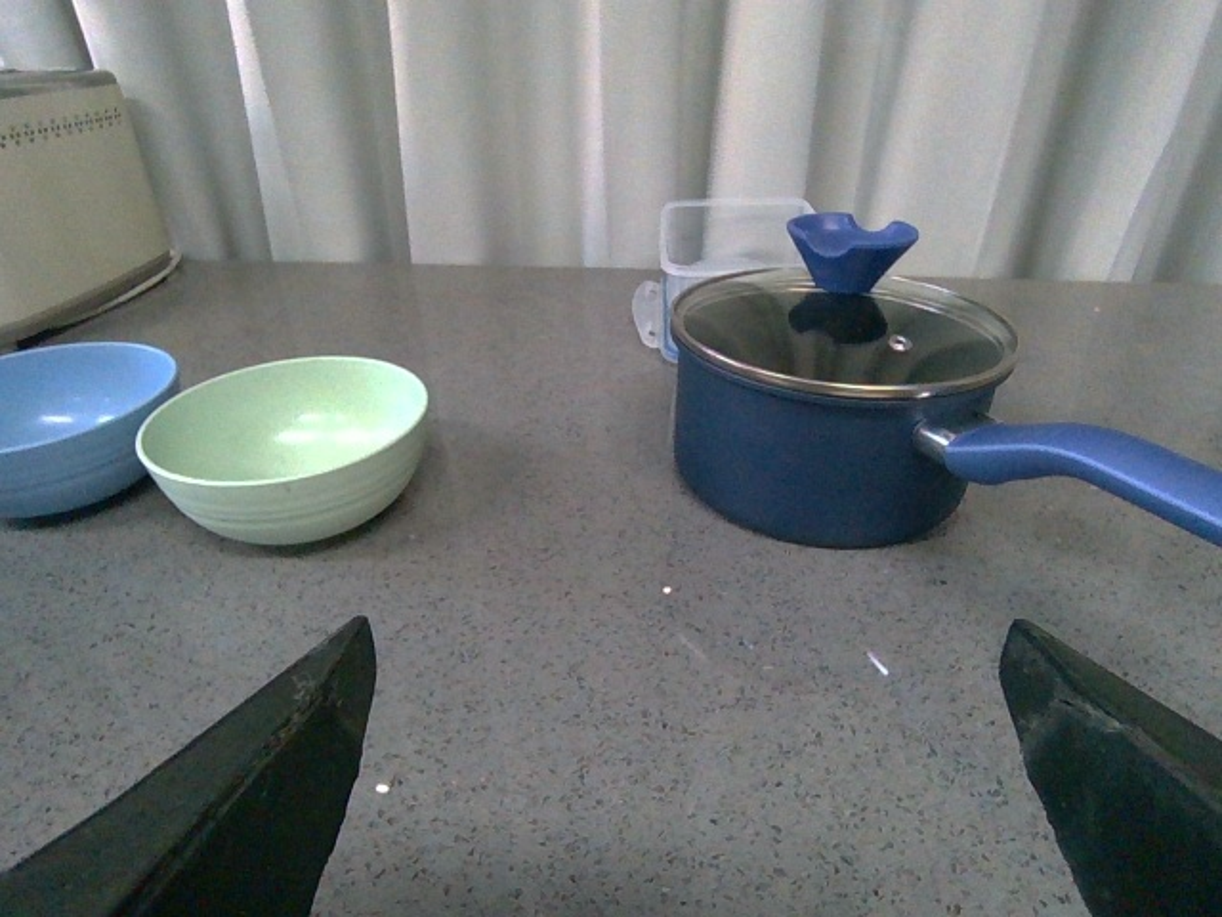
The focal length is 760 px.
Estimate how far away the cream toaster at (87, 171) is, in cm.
66.6
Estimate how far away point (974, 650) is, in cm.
31.4
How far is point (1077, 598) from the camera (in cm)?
34.2
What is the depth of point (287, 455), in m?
0.430
